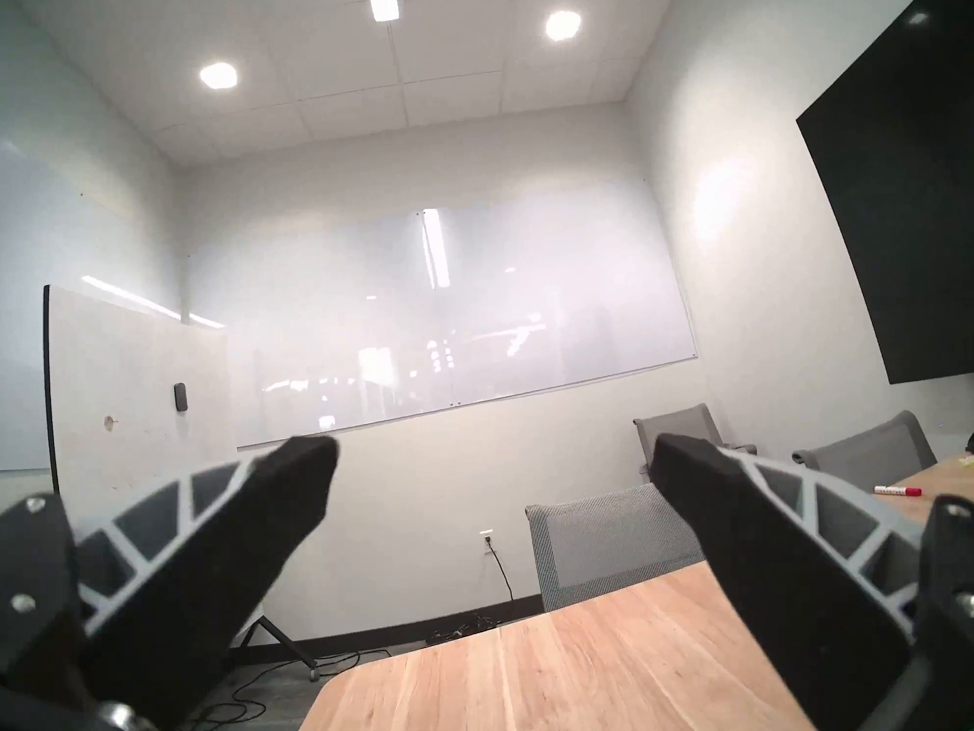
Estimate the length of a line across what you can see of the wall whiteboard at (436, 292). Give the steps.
Real size ≈ 120.9 cm
Opposite edges: (422, 212), (457, 405)
Size in pixels = √((457 − 422)² + (405 − 212)²) = 196 px
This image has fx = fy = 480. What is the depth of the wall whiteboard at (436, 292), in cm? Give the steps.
Depth = focal length × real size ÷ size in pixels = 480 × 120.9 ÷ 196 = 296.1 cm
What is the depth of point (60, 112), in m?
1.75
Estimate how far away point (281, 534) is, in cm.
8.7
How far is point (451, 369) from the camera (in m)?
2.77
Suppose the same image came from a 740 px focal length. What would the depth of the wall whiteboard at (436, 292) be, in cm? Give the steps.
Depth = focal length × real size ÷ size in pixels = 740 × 120.9 ÷ 196 = 456.5 cm
